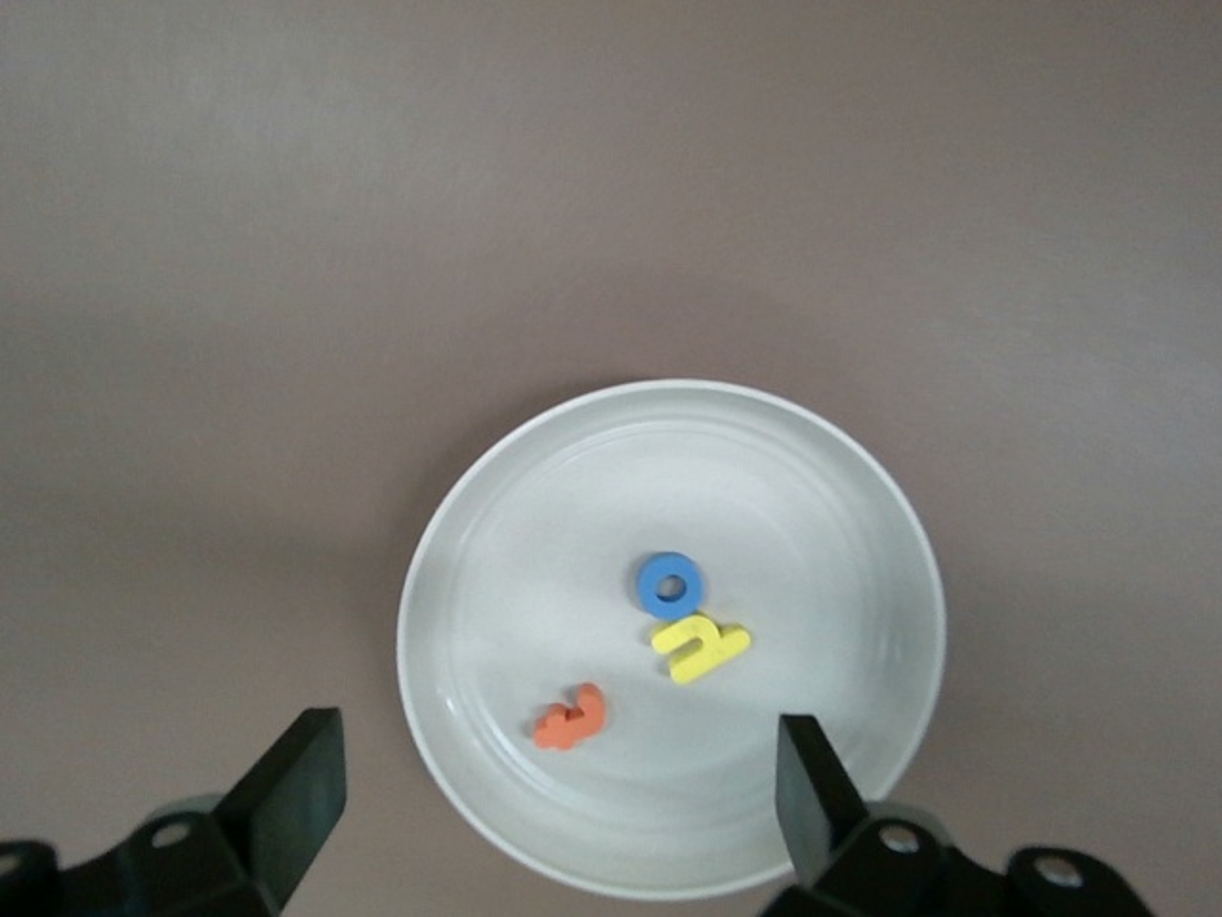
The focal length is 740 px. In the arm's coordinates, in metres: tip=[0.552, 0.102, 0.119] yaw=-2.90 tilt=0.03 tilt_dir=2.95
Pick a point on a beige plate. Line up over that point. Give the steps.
Beige plate: at (592, 621)
Going straight down, the gripper lands at: (575, 580)
Error right in the picture ≈ 0.006 m
Error up in the picture ≈ -0.017 m
Picture right, in the arm's axes = (cos(yaw), sin(yaw)) = (cos(-2.90), sin(-2.90)) = (-0.971, -0.239)
Picture up, in the arm's axes = (-sin(yaw), cos(yaw)) = (0.239, -0.971)
Move = error right × picture right + error up × picture up = 0.006 × (-0.971, -0.239) + (-0.017) × (0.239, -0.971) = (-0.010, 0.015) m
Target = tip + move = (0.552, 0.102) + (-0.010, 0.015) = (0.542, 0.117) m
Length of the move = √((-0.010)² + 0.015²) = 0.018 m
Lined up before the move (within 0.02 m)? 0.018 < 0.02, so yes
